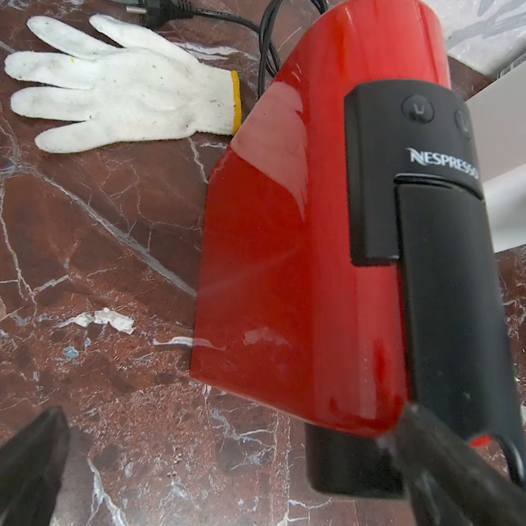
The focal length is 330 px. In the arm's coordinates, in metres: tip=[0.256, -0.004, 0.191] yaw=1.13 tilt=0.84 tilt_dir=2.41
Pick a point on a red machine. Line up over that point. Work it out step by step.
Red machine: at (272, 249)
Where the gripper would land: (161, 381)
Offset right in the image ~ 0.038 m
Offset up in the image ~ 0.067 m
Image right, in the arm's axes = (cos(yaw), sin(yaw)) = (cos(1.13), sin(1.13)) = (0.427, 0.904)
Image up, in the arm's axes = (-sin(yaw), cos(yaw)) = (-0.904, 0.427)
Move = offset right * image right + offset up * image up = 0.038 * (0.427, 0.904) + 0.067 * (-0.904, 0.427) = (-0.044, 0.063) m
New position = tip + move = (0.256, -0.004) + (-0.044, 0.063) = (0.212, 0.059) m
Distance to move = sqrt((-0.044)**2 + 0.063**2) = 0.077 m
Lined up already (within 0.02 m)? 0.077 >= 0.02, so no
